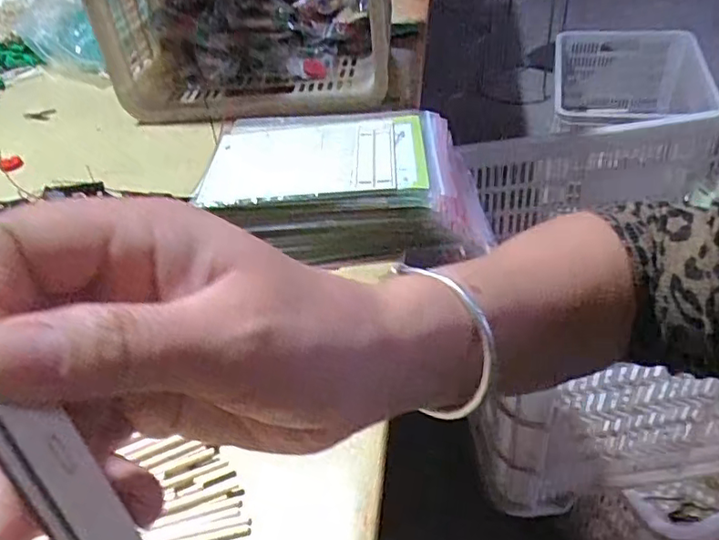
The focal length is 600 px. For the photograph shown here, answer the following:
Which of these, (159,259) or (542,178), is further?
(542,178)

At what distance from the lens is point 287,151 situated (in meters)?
0.608

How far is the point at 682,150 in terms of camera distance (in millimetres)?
929

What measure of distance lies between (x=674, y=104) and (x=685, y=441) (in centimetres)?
168.2

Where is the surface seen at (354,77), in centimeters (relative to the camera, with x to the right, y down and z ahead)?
(-0.8, -27.0, 84.0)

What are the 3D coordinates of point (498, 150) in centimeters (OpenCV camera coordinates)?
(20.5, -17.6, 88.8)

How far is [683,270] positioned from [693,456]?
571 mm

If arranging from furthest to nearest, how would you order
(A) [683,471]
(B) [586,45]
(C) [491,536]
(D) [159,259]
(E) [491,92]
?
(E) [491,92], (B) [586,45], (C) [491,536], (A) [683,471], (D) [159,259]

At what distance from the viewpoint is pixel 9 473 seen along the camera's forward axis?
13.8cm

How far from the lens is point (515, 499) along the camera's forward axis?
30.43 inches

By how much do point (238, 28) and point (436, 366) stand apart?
2.589 feet

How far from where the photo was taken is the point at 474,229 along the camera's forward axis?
57.0 centimetres

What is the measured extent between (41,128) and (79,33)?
0.699 ft

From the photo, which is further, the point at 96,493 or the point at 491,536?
the point at 491,536

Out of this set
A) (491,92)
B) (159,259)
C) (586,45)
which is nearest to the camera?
(159,259)

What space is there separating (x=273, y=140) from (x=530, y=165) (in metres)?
0.462

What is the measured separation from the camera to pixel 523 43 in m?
2.607

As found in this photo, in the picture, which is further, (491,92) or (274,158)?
(491,92)

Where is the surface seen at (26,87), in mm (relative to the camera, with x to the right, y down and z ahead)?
(-541, -297, 976)

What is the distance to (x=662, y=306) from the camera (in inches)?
12.15

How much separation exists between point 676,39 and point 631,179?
168.6cm

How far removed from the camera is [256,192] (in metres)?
0.623

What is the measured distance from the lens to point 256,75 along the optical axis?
2.813 feet
